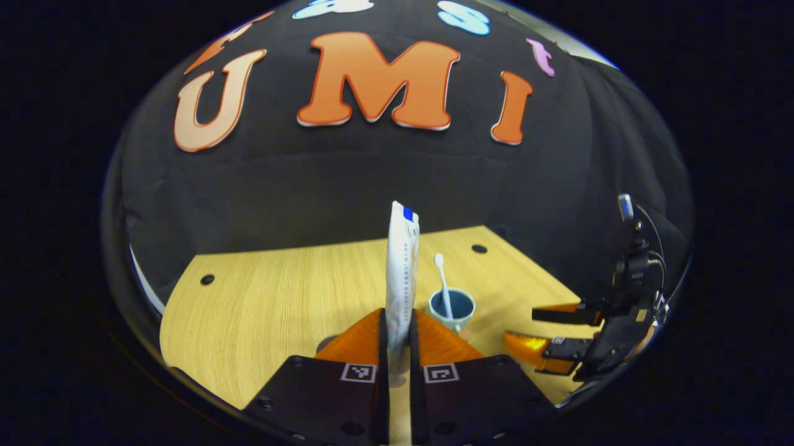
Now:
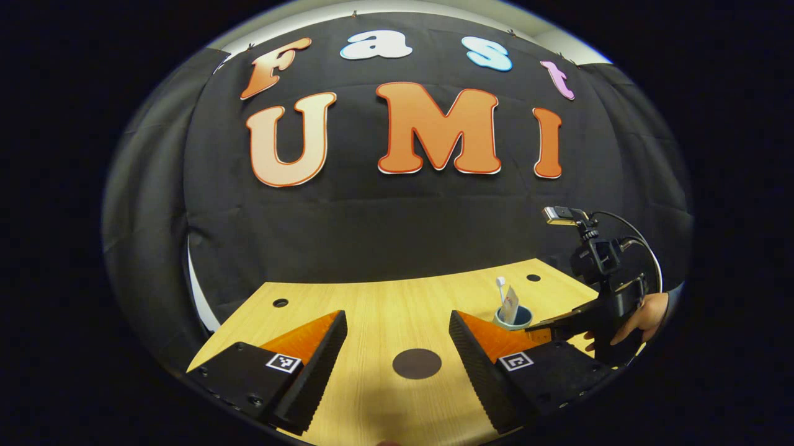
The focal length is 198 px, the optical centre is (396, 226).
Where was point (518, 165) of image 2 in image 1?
[473, 125]
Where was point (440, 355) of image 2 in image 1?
hidden
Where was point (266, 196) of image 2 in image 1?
[186, 162]
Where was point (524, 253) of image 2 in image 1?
[470, 219]
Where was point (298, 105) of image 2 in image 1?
[226, 66]
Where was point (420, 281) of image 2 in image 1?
[350, 248]
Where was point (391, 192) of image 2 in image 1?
[313, 148]
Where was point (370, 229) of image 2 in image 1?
[289, 190]
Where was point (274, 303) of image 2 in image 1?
[202, 281]
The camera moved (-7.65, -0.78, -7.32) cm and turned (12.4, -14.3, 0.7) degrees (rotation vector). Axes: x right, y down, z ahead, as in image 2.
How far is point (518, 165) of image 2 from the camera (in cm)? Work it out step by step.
Same point in image 1: (473, 125)
Lens distortion: too large to triangulate
Depth ≈ 55.5 cm
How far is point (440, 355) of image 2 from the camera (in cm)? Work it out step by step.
Same point in image 1: hidden, so can't triangulate
Depth ≈ 33.5 cm
